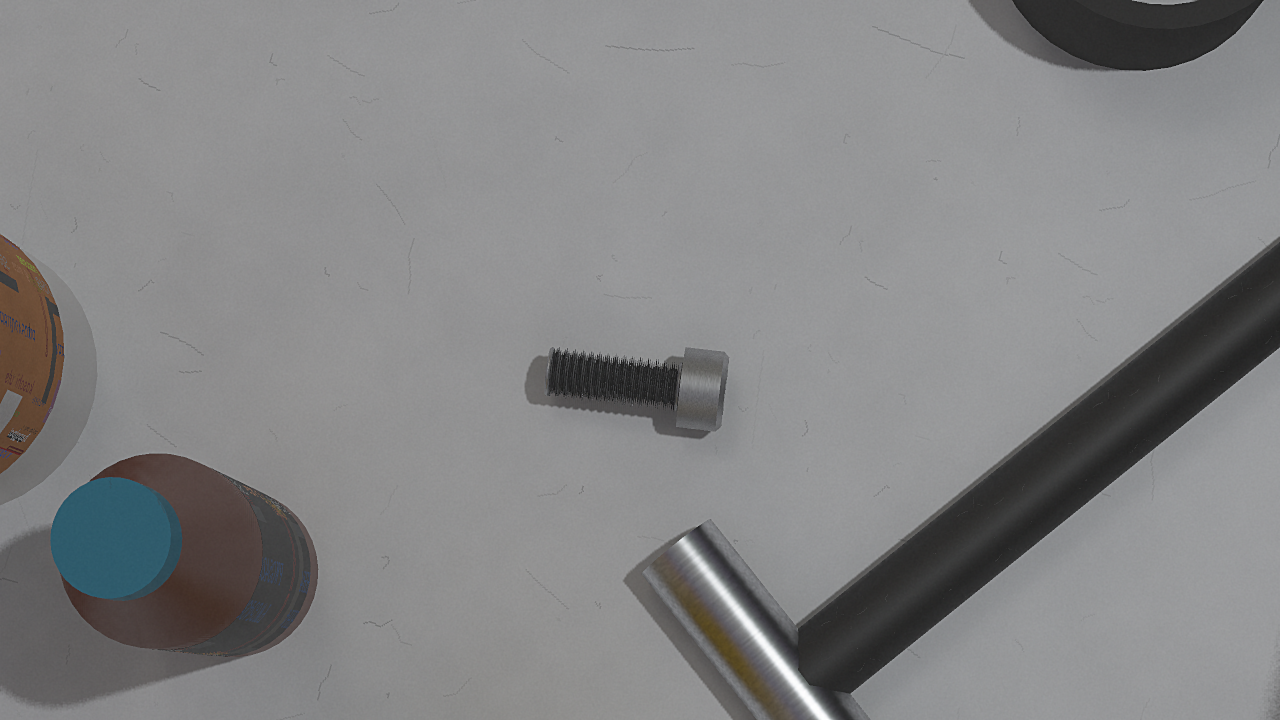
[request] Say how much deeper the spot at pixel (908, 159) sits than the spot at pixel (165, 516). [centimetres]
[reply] 16.9 centimetres.
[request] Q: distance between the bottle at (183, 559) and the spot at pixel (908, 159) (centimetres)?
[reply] 27.6 centimetres.
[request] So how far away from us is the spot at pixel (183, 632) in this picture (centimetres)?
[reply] 63.9 centimetres.
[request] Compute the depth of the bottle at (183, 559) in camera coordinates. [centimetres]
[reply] 61.9 centimetres.
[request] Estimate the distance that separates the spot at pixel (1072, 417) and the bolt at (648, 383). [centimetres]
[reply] 12.9 centimetres.
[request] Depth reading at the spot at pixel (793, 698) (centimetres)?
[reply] 72.1 centimetres.
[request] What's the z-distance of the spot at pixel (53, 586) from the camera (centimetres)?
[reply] 75.8 centimetres.
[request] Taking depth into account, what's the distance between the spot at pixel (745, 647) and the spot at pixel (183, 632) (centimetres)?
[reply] 17.4 centimetres.
